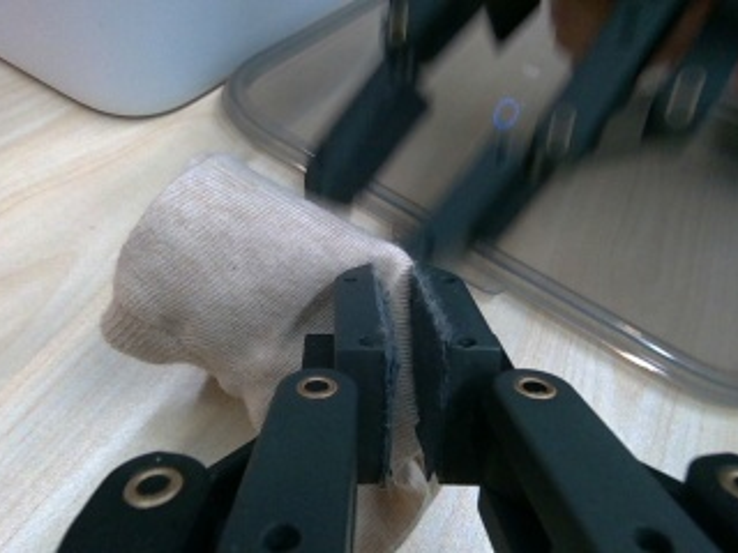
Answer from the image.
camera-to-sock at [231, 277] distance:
8.6 centimeters
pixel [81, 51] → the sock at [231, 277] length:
13.3 centimeters
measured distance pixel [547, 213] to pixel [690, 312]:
6.2 centimeters
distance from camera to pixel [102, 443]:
11.8 centimeters
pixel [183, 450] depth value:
12.1 centimeters
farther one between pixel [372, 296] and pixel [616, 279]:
pixel [616, 279]
